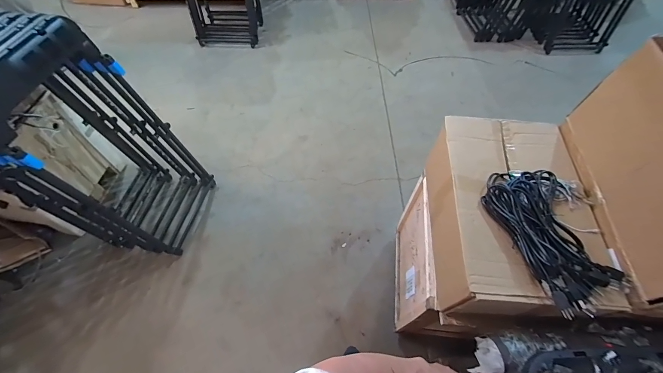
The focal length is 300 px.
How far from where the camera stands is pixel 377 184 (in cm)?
187.7

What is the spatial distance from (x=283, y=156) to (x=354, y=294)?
99.1 centimetres

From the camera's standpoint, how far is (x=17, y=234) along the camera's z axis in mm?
1602

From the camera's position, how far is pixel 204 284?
1.581m

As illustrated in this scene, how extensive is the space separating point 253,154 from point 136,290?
3.291ft

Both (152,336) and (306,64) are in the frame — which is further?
(306,64)

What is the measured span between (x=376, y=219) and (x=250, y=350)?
3.068ft

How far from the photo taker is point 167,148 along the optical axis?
5.428 ft

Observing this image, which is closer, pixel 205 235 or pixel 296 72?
pixel 205 235

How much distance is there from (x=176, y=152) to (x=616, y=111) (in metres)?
1.858

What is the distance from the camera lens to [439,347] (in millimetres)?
1328

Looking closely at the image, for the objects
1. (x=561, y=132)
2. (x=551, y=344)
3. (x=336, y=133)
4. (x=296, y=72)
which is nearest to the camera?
(x=551, y=344)

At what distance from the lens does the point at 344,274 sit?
1.592m

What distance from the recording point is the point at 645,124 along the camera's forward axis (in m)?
0.629

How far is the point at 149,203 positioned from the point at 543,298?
6.345 ft

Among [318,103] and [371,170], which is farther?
[318,103]

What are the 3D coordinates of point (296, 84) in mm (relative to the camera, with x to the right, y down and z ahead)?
(-287, -824, 2445)

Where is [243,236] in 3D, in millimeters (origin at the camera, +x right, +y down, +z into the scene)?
(-505, 286, 1725)

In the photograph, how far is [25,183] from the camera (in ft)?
3.682

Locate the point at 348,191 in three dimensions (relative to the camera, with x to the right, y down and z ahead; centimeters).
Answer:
(10.6, 3.1, 187.9)

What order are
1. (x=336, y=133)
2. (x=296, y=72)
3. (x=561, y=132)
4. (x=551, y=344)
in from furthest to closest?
(x=296, y=72)
(x=336, y=133)
(x=561, y=132)
(x=551, y=344)

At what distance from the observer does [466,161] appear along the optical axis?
84.0 cm

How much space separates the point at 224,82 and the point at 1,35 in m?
1.552
